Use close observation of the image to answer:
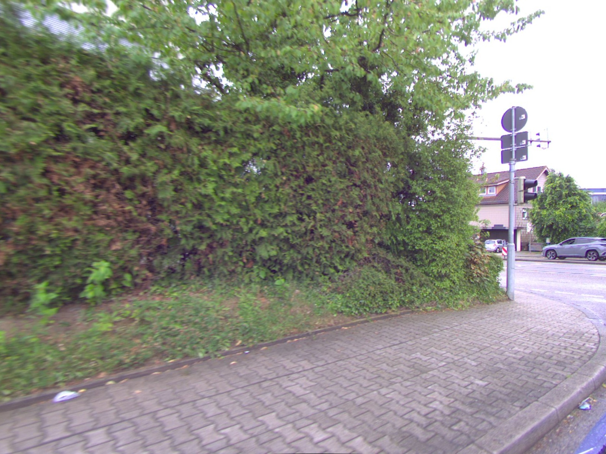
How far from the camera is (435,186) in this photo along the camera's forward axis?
624 cm

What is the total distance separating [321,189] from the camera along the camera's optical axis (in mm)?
5028

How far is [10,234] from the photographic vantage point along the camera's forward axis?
335 centimetres

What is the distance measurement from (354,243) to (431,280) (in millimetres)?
2054

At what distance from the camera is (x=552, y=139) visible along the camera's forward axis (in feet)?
53.7

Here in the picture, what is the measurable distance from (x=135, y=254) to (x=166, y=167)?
96cm

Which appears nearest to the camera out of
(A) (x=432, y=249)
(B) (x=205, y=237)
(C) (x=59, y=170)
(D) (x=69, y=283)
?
(C) (x=59, y=170)

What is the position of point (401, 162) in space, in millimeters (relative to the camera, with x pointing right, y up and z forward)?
(1725, 1090, 6471)

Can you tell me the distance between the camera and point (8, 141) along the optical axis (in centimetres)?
321

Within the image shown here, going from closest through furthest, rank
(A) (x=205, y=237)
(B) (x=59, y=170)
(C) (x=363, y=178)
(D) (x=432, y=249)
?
(B) (x=59, y=170) < (A) (x=205, y=237) < (C) (x=363, y=178) < (D) (x=432, y=249)

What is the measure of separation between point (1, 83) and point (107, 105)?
0.82 metres

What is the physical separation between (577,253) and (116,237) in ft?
102

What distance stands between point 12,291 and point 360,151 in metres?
4.26

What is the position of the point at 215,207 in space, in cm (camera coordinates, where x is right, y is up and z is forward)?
(-102, 22, 446)

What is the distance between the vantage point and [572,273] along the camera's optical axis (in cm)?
1562

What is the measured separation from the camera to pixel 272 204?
15.8 ft

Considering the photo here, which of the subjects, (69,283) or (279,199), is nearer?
(69,283)

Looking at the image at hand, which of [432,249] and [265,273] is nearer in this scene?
[265,273]

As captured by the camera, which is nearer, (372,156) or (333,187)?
(333,187)

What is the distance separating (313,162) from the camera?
16.1 feet

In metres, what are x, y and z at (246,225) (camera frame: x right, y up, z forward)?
(-0.69, 0.02, 4.71)

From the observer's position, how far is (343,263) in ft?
18.3

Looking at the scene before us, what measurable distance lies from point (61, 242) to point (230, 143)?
2044 millimetres
